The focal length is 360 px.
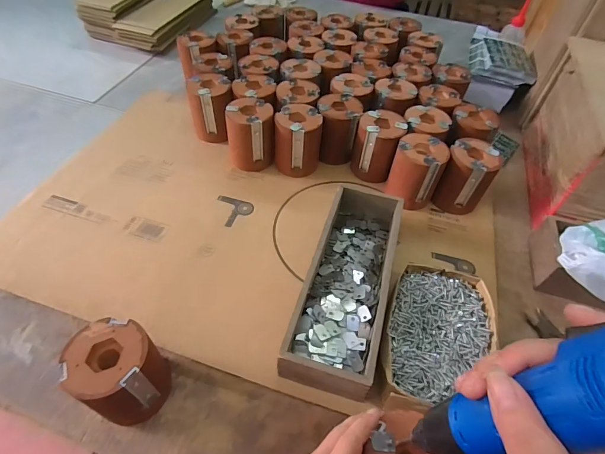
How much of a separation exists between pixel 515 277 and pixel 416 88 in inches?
14.66

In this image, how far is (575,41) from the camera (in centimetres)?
61.9

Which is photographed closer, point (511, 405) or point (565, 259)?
point (511, 405)

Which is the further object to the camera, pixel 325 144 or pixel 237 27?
pixel 237 27

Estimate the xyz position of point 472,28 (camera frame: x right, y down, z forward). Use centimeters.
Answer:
(50.4, -58.7, 106.4)

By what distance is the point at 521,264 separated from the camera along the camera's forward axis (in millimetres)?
558

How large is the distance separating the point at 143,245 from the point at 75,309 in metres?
0.12

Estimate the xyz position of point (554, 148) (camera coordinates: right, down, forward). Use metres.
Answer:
(0.426, -0.133, 0.608)

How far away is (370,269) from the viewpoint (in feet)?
1.64

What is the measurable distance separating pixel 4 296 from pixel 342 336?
1.480 feet

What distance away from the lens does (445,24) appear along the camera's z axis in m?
1.08

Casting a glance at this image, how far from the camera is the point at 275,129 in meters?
0.60

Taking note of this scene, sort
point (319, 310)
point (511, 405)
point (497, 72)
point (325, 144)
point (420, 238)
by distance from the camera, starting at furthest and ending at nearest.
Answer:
point (497, 72) → point (325, 144) → point (420, 238) → point (319, 310) → point (511, 405)

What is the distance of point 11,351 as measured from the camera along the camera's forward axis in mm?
434

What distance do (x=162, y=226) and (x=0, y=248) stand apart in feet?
0.70

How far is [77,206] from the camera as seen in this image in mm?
565

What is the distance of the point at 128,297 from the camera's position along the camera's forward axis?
0.46 m

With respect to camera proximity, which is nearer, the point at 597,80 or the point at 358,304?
the point at 358,304

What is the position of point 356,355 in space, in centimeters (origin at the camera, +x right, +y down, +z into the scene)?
(6.0, 14.1, 39.6)

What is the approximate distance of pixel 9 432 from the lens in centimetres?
58.0

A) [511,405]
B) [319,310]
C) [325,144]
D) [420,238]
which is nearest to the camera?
[511,405]

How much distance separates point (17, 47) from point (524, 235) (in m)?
1.24

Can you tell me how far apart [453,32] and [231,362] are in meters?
1.11
